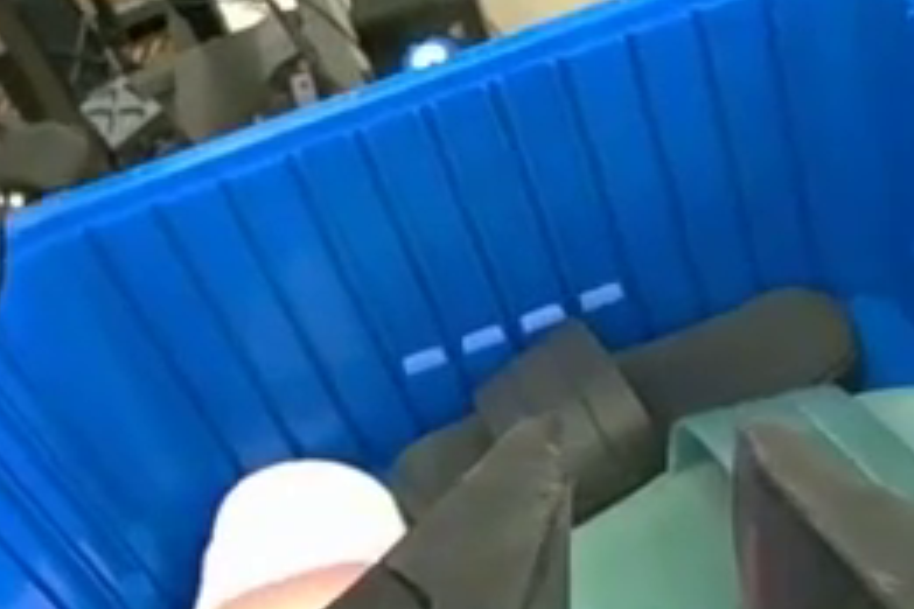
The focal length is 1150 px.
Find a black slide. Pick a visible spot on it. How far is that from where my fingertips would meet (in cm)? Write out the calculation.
Where the fingertips would meet: pixel (678, 466), depth ≈ 10.9 cm
Black slide: pixel (772, 348), depth ≈ 51.5 cm
Ahead = object depth - fingertip depth = 51.5 - 10.9 = 40.6 cm
Right of the fingertips ≈ 8.2 cm
Down from the fingertips ≈ 1.6 cm
Total distance = sqrt(ahead^2 + right^2 + down^2) = sqrt(40.6^2 + 8.2^2 + 1.6^2) = 41.5 cm
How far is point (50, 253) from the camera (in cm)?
48.5
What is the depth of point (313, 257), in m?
0.52
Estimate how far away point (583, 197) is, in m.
0.54
